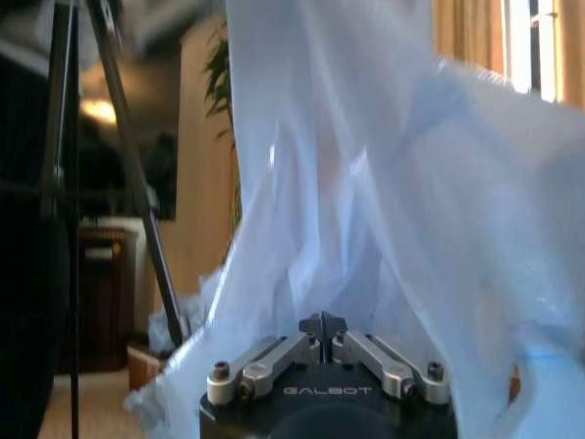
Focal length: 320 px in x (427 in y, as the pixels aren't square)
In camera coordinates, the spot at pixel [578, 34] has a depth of 1.85m.
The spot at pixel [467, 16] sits 2.12m from the camera.
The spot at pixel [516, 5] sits 2.02m from the camera.
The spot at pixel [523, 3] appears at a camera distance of 2.00m.
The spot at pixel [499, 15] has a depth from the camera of 2.01m.
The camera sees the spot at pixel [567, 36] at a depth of 1.88m.
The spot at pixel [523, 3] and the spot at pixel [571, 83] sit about 0.50m from each other.
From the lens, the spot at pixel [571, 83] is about 1.84m away.
